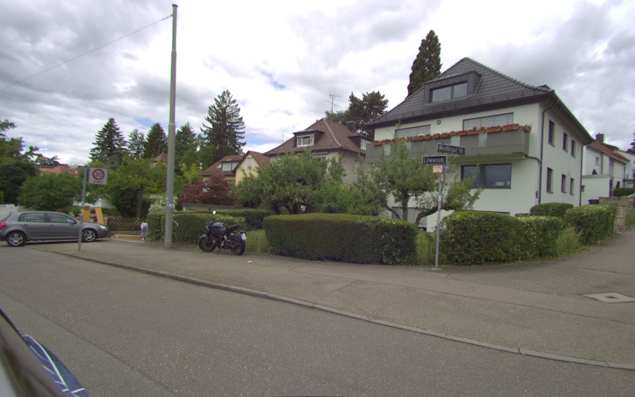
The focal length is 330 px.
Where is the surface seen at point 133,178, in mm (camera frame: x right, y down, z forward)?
(-13942, -1455, 25726)

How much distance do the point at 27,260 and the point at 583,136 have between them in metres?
32.9

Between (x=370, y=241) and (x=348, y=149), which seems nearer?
(x=370, y=241)

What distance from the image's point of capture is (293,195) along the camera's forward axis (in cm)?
1281

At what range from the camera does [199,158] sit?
67442mm

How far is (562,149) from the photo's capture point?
21.6 meters

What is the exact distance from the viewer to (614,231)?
12885 millimetres

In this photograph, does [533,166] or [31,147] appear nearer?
[533,166]

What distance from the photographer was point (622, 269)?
757 cm

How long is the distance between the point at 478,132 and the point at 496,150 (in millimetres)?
1324

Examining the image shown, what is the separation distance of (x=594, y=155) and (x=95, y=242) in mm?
53064

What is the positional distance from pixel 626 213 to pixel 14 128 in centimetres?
7118

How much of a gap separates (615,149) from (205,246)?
7614 centimetres

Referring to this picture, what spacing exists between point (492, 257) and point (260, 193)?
311 inches

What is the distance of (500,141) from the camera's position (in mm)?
17480

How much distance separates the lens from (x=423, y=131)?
22504 millimetres

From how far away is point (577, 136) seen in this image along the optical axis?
82.5 feet

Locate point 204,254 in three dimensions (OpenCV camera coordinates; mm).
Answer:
(-3473, 1794, 10630)

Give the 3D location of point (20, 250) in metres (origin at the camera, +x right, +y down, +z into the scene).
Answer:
(-11.36, 2.01, 12.83)

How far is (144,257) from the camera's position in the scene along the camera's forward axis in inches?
394

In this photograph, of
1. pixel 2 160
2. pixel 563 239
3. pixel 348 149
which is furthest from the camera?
pixel 2 160

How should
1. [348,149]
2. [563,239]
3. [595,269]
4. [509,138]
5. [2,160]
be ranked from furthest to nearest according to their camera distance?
[2,160], [348,149], [509,138], [563,239], [595,269]
